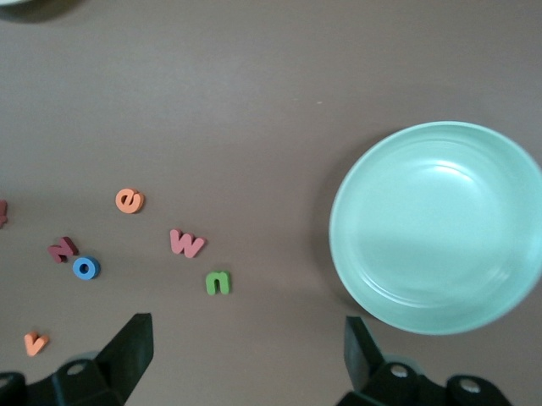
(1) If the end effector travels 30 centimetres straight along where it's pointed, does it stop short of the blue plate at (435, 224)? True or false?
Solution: False
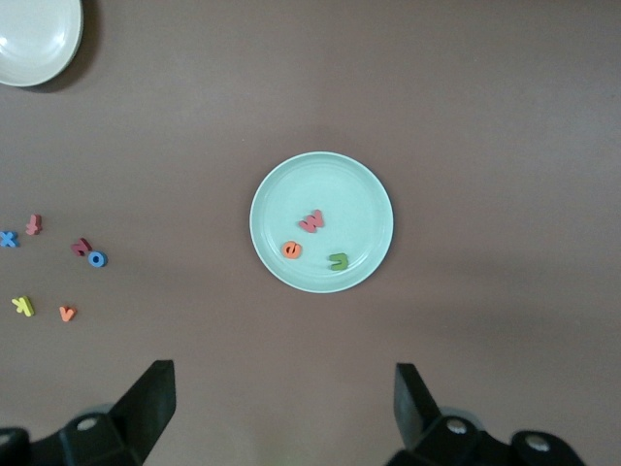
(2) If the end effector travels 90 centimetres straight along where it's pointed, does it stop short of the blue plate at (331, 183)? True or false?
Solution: False
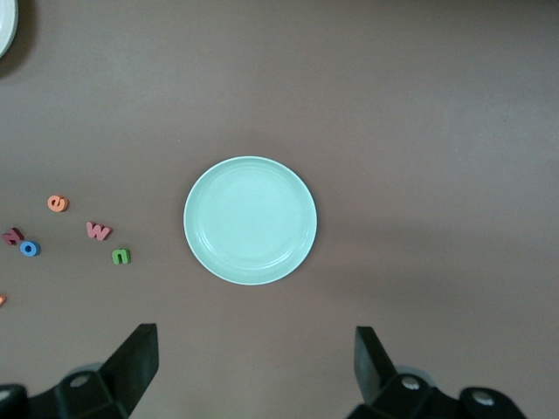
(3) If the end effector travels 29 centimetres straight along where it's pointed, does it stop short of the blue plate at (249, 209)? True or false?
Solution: True
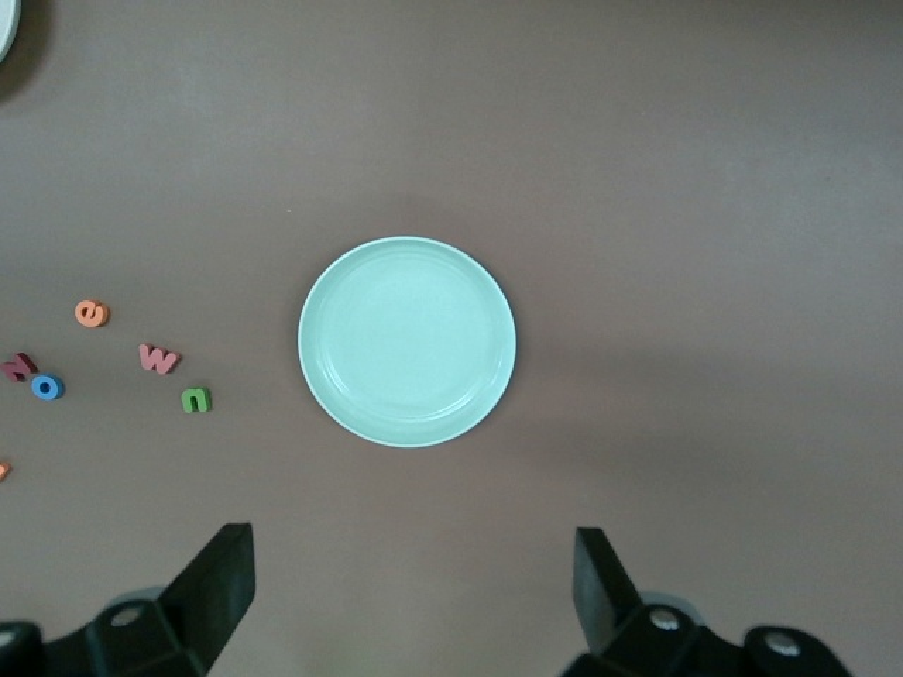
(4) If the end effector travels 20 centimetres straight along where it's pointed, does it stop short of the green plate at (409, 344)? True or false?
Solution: True
